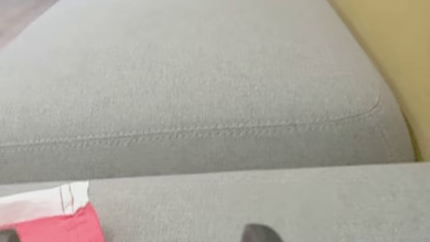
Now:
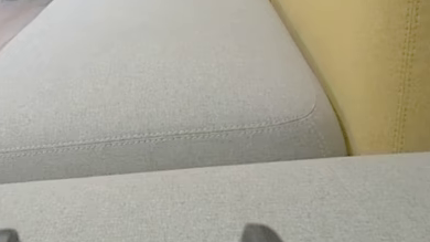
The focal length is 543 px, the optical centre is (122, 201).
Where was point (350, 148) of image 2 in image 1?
[419, 150]
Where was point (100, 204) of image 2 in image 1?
[123, 217]
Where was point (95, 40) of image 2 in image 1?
[122, 22]
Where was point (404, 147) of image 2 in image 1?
out of view
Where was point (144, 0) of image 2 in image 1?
out of view
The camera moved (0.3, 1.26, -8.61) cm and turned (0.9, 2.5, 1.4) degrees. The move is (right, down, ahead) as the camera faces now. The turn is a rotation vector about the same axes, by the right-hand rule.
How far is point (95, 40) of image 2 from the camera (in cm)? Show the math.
Same point in image 1: (122, 22)
Lens distortion: small
With the camera's turn undone = (122, 22) rotated by (-0.9, -2.5, -1.4) degrees = (94, 32)
Parallax in y = 32 - 40 = -8 px, too small to triangulate
Depth ≈ 89.2 cm
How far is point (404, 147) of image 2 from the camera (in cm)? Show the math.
Same point in image 1: out of view, so can't triangulate
Depth ≈ 55.3 cm
